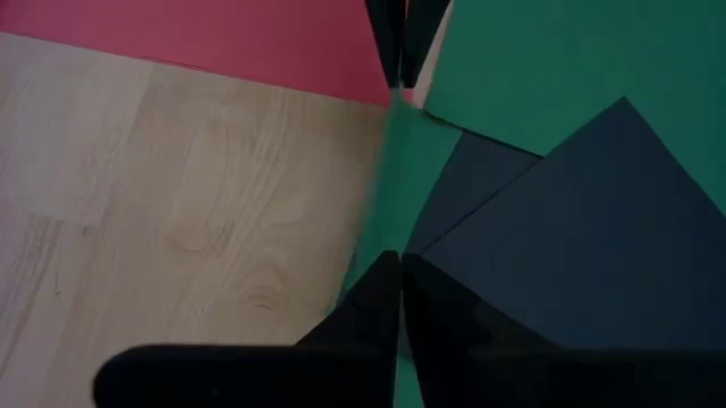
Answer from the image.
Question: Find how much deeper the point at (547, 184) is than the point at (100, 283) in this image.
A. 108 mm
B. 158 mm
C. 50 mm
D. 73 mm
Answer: C

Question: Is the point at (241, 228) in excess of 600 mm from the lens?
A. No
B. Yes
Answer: A

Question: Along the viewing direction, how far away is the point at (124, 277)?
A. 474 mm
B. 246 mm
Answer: B

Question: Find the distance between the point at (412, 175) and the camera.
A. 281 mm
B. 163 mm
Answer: A

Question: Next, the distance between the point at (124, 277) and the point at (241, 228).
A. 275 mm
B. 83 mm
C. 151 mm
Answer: B

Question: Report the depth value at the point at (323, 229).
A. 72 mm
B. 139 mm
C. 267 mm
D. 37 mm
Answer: C

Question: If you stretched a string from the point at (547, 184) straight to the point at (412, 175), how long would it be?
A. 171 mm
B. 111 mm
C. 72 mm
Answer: B

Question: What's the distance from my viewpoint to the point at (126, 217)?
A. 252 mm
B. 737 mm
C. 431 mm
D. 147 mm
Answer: A

